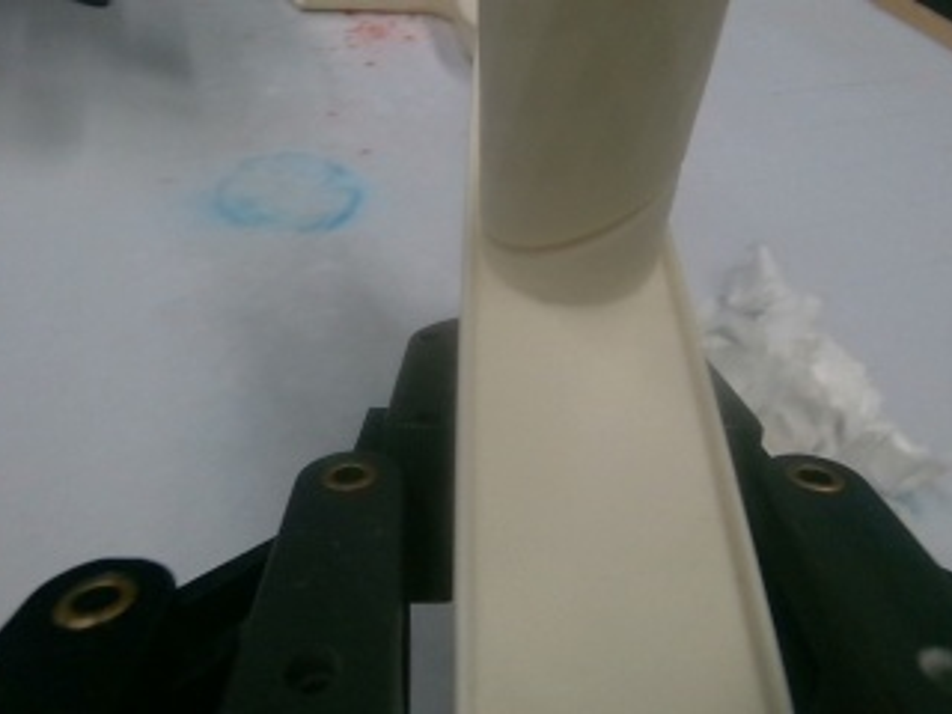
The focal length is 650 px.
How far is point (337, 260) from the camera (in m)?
0.205
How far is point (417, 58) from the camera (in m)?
0.296
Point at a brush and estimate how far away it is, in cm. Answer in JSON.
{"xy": [593, 444], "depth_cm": 7.8}
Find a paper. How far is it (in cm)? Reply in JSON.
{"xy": [801, 373], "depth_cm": 19.7}
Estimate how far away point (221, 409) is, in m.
0.165
